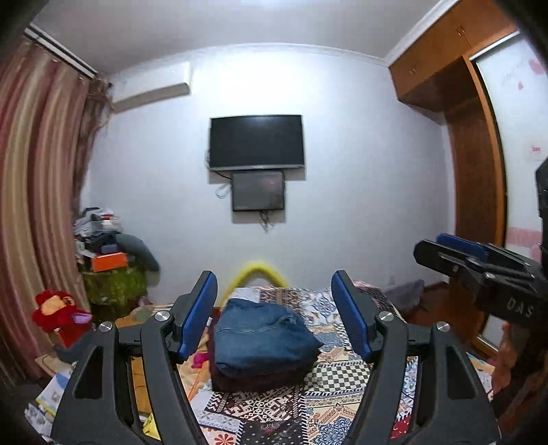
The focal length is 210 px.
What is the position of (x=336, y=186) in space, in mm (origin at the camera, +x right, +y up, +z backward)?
(497, 285, -1640)

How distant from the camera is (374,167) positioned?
5.414 ft

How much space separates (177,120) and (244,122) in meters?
0.589

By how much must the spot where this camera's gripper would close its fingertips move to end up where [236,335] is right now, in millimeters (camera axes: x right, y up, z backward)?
(-90, -239, -315)

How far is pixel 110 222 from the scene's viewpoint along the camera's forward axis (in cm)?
127.9

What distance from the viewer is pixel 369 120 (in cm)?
161.2

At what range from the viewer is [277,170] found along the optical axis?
1.540 m

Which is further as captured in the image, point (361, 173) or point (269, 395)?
point (361, 173)

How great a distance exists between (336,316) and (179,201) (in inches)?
54.83

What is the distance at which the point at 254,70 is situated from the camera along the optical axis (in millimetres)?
1505

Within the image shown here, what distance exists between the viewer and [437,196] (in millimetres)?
1725

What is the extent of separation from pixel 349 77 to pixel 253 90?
921 millimetres

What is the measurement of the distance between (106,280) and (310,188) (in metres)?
1.716

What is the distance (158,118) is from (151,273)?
1.362 metres

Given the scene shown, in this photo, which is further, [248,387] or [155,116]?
[155,116]

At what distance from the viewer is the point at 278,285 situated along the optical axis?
1.654 m

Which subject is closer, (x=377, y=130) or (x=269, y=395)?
(x=269, y=395)

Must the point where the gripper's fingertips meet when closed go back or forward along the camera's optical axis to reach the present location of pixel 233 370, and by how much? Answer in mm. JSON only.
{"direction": "forward", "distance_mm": 224}

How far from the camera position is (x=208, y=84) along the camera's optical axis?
149.1cm

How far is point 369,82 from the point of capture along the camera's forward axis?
157.9 centimetres

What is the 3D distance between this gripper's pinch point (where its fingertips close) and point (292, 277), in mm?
1615

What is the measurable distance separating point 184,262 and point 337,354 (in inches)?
56.34

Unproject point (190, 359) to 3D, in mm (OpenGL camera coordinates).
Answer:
(-297, -487, -583)

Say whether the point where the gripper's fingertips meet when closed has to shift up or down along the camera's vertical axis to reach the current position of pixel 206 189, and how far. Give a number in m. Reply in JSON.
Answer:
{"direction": "up", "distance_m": 0.283}

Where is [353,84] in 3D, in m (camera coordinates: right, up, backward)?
(0.744, 1.283, -1.573)
